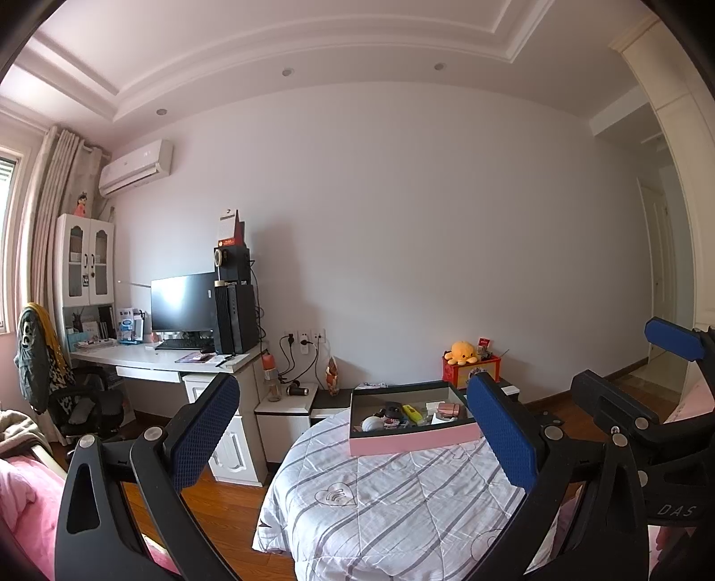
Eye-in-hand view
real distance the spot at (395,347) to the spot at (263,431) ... 0.92 m
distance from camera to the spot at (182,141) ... 1.67 m
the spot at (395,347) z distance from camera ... 1.65 m
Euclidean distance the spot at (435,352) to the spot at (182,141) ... 2.49 m
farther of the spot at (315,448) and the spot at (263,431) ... the spot at (263,431)
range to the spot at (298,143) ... 1.65 m
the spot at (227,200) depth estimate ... 1.67 m
